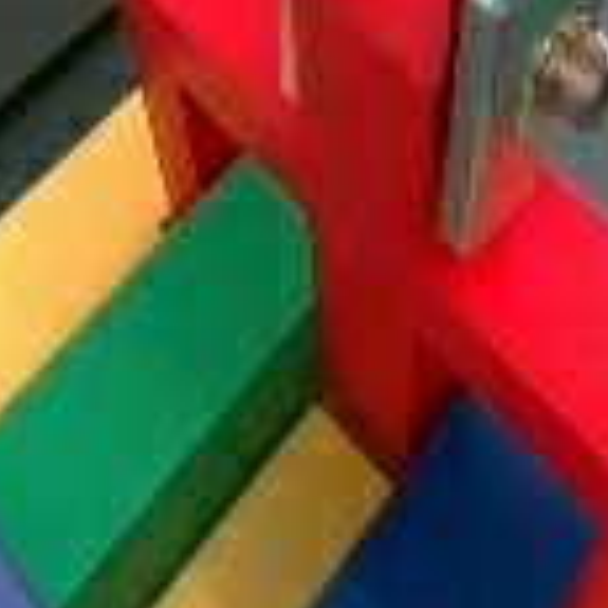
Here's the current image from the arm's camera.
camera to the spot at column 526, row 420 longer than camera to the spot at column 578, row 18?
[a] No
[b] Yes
b
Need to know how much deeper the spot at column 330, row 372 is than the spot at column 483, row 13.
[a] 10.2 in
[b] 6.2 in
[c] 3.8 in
c
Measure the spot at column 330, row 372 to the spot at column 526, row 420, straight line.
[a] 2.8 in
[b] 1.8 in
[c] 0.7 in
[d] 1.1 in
a
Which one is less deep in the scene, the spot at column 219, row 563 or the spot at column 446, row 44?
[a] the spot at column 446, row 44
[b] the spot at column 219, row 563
a
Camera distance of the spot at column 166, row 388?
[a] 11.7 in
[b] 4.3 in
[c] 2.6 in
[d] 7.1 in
d
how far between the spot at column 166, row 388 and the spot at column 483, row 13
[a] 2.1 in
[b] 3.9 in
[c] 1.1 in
b
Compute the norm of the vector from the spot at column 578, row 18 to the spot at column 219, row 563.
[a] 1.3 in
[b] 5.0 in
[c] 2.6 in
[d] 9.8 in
b
